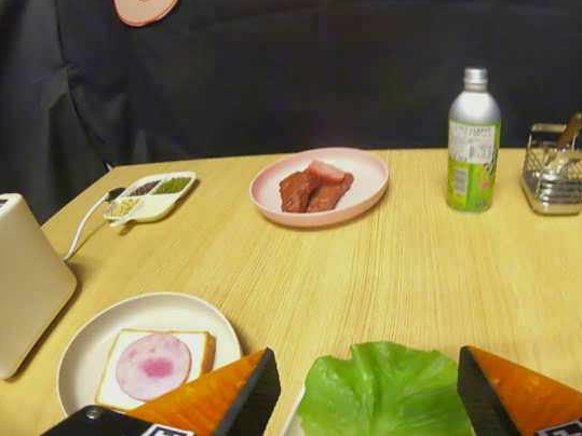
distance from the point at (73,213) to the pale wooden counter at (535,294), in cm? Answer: approx. 84 centimeters
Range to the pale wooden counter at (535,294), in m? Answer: approx. 0.27 meters
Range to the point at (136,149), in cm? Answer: approx. 108 centimeters
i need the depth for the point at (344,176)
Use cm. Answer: approx. 52 centimeters
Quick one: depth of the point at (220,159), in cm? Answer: approx. 77 centimeters
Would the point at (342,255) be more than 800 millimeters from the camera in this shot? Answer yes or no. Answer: no
